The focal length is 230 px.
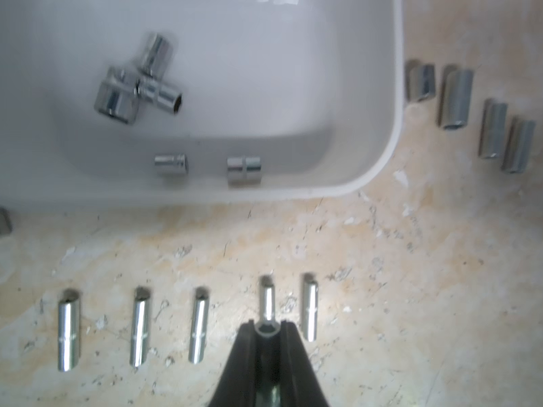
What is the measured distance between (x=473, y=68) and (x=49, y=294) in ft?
1.36

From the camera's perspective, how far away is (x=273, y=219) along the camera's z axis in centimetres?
19.5

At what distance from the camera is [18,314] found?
0.17 meters

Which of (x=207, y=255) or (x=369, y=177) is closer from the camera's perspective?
(x=369, y=177)

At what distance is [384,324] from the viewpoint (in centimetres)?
21.5

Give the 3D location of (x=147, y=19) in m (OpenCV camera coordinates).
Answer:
(-0.093, -0.129, 0.172)

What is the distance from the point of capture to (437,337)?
0.23 metres

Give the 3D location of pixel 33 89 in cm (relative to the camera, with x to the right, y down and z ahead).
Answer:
(-16.9, -7.7, 16.4)

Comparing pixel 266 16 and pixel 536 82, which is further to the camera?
pixel 536 82

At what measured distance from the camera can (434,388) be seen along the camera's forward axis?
226 millimetres

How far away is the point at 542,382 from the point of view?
0.25 metres

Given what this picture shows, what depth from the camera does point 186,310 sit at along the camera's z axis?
0.19 meters

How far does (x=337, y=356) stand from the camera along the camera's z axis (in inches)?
8.21

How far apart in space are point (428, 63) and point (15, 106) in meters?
0.34

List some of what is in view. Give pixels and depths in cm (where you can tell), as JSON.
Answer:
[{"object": "storage box", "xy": [361, 141]}, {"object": "socket", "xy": [267, 331], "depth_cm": 8.5}]

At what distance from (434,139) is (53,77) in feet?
1.05

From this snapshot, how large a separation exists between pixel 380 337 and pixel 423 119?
0.20m

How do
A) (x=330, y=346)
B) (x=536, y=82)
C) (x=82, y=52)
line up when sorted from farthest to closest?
(x=536, y=82) > (x=330, y=346) > (x=82, y=52)
